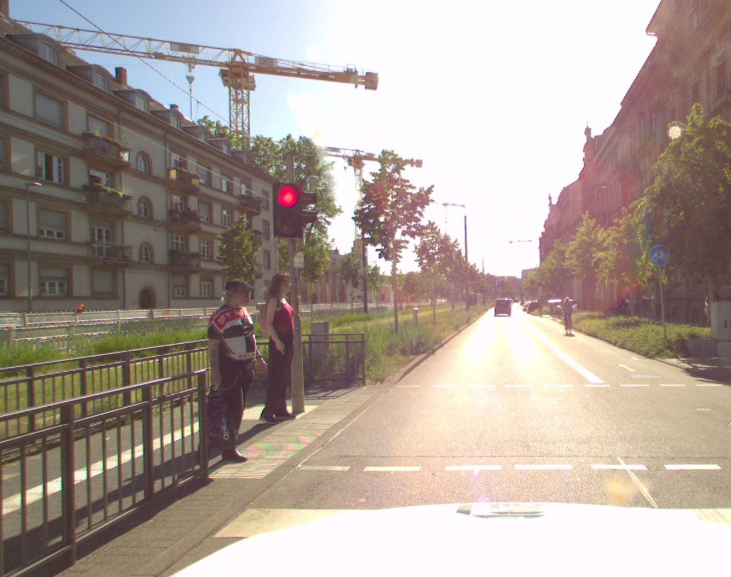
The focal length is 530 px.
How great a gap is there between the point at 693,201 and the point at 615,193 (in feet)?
114

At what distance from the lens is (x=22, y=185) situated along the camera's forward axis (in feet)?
109

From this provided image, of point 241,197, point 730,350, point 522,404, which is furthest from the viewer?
point 241,197

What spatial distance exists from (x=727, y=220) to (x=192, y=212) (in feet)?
133

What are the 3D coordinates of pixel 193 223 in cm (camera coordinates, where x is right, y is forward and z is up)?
(-1300, 4783, 510)

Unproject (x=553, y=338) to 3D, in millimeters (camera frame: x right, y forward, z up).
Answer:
(8072, 21350, -2087)

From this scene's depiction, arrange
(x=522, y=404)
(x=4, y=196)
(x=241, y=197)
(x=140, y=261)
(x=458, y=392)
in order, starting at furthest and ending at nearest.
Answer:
(x=241, y=197) > (x=140, y=261) > (x=4, y=196) > (x=458, y=392) > (x=522, y=404)

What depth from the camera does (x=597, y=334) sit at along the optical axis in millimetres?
21400

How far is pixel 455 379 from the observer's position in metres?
10.4

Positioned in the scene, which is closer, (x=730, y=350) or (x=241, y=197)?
(x=730, y=350)

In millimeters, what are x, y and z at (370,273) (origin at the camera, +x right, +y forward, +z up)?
(1204, 58127, 1462)

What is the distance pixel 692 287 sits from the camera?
84.9 ft

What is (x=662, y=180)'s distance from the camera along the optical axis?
1442 centimetres

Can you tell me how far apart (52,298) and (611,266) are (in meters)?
30.7

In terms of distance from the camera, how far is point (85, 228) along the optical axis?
3712cm

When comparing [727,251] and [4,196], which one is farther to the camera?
[4,196]

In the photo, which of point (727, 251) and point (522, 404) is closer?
point (522, 404)

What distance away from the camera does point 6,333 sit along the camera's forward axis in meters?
17.8

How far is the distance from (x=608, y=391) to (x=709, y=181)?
8.98m

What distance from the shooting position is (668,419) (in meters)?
6.00

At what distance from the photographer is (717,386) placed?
8.26 m

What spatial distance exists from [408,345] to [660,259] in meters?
7.63

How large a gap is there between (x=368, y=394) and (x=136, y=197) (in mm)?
36801
